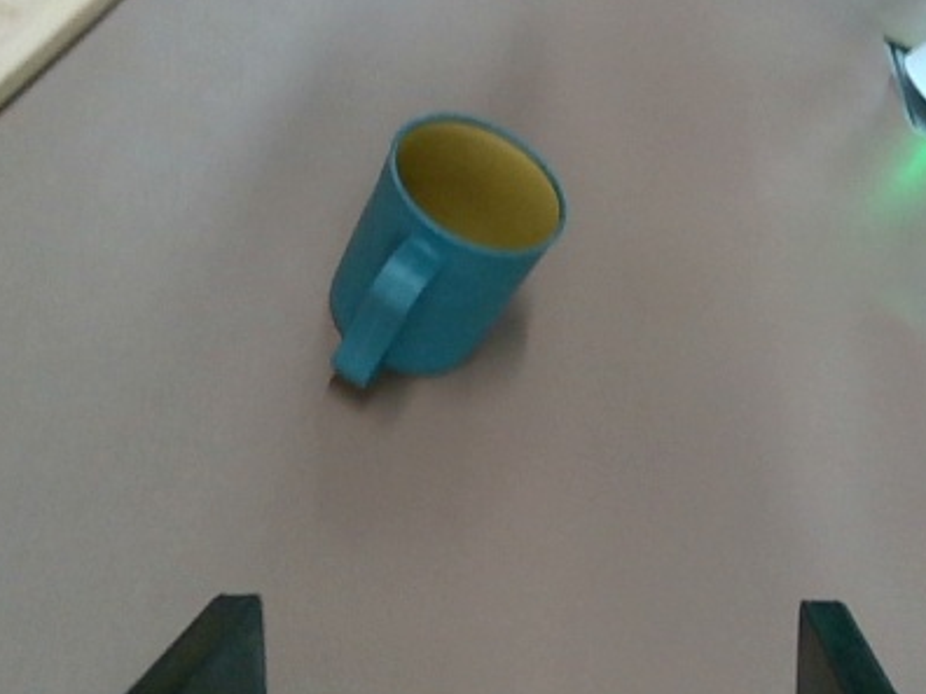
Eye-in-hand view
* **lateral correction for the cup:** left
* **Vertical direction from the tool axis to the cup in wrist view:** up
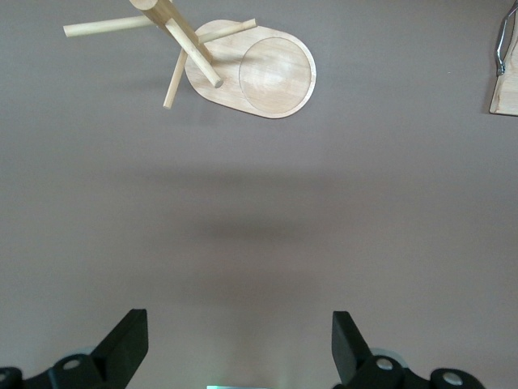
* **lateral correction for the rack at <275, 78>:** right
* **Vertical direction from the tool axis to the rack at <275, 78> in wrist view:** up
